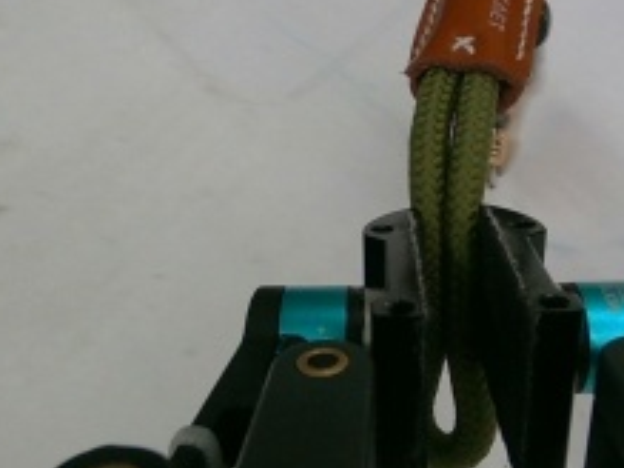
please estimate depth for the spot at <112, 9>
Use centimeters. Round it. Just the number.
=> 29
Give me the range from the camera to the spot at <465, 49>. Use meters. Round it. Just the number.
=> 0.11
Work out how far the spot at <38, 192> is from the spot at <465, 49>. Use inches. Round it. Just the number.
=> 8
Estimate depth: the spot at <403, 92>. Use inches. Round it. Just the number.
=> 9
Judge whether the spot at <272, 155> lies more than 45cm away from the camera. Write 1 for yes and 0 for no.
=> 0
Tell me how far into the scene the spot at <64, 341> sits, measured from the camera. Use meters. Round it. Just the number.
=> 0.23
